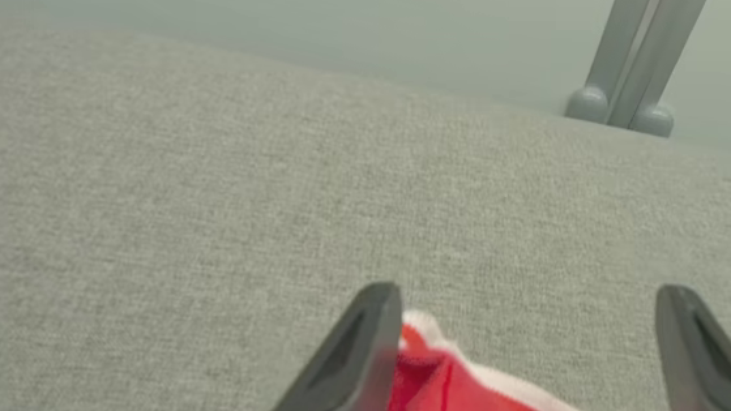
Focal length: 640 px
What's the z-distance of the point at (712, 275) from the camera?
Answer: It's about 8.9 in away.
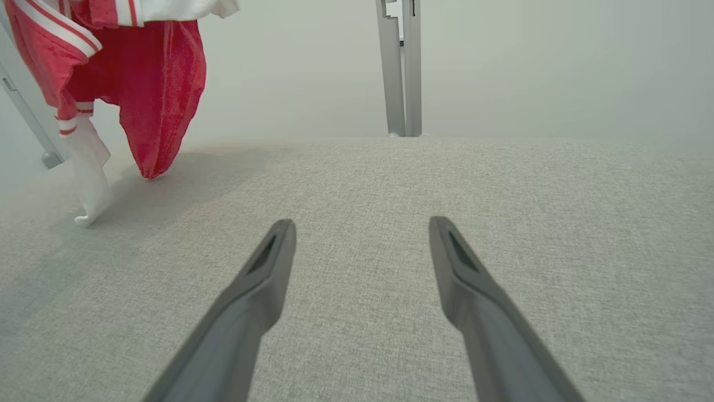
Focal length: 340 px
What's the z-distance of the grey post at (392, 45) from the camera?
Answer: It's about 25.9 in away.
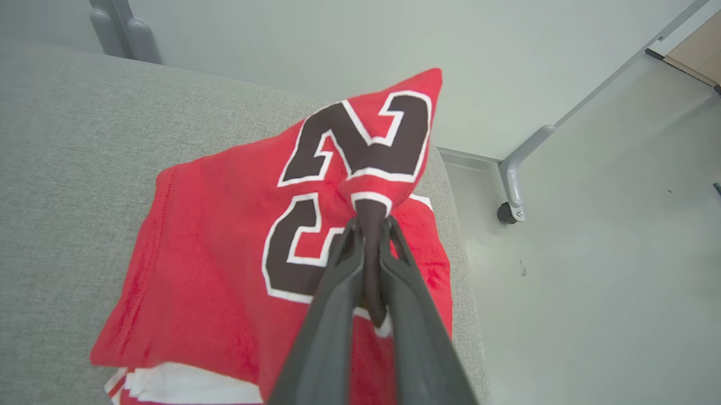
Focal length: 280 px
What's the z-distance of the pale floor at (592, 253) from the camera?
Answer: It's about 36.3 in away.
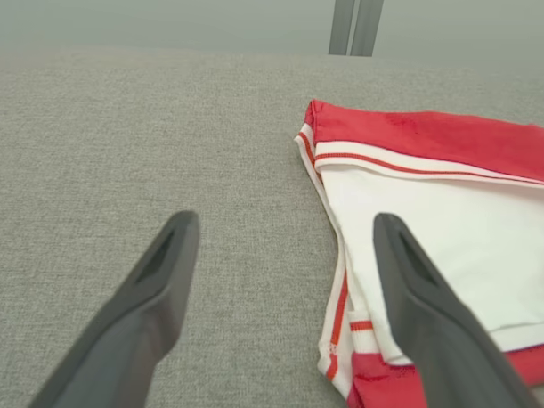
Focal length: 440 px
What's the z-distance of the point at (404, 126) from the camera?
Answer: It's about 10.9 in away.
